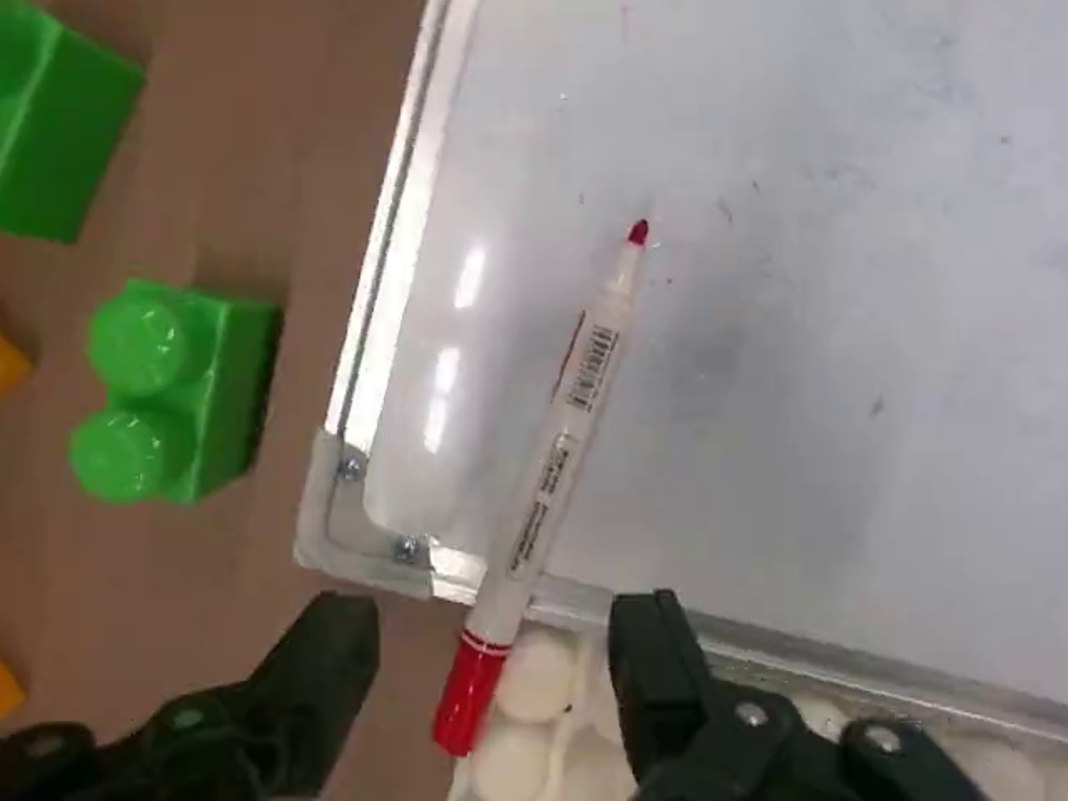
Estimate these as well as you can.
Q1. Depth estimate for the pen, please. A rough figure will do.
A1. 19 centimetres

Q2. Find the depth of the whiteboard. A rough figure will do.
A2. 20 centimetres

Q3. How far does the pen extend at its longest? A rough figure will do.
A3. 17 centimetres

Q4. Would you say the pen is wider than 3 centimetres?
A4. nope

